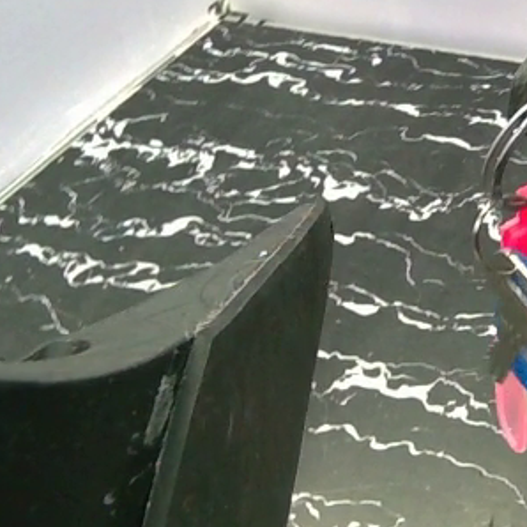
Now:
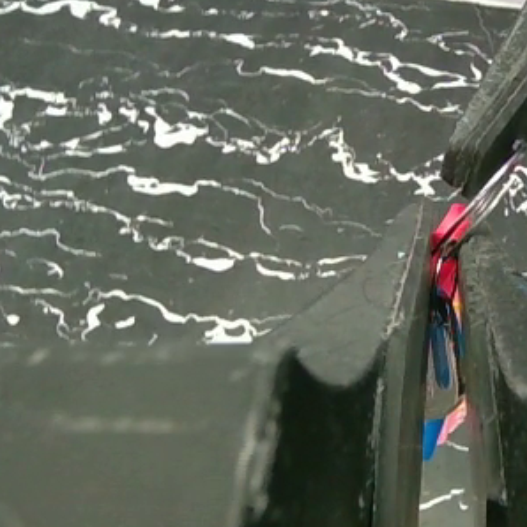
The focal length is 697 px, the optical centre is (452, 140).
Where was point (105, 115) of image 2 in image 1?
[284, 170]
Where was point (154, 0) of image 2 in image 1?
[337, 73]
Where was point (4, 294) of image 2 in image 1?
hidden
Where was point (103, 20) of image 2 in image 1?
[293, 89]
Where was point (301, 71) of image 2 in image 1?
[459, 139]
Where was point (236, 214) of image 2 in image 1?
[385, 265]
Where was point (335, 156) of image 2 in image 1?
[482, 218]
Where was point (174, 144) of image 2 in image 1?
[339, 198]
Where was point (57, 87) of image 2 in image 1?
[250, 145]
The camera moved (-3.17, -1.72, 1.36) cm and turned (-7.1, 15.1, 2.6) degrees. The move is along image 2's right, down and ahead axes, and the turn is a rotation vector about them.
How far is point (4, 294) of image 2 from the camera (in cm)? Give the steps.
Same point in image 1: hidden, so can't triangulate
Depth by eye ≈ 43.2 cm
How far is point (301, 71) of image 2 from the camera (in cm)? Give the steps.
Same point in image 1: (459, 139)
Lens distortion: small
With the camera's turn undone = (459, 139) rotated by (7.1, -15.1, -2.6) degrees = (268, 54)
Disparity in x = 268 − 301 = -33 px
Pixels from centre = 268 − 452 = -184 px
Depth = (focal length × move right − pixels from centre × move ahead) / disparity = (697 × (-3.17) − (-184) × 1.36) / (-33) = (-2209.49 − (-250.24)) / (-33) = -1959.25 / (-33) = 59.4 cm
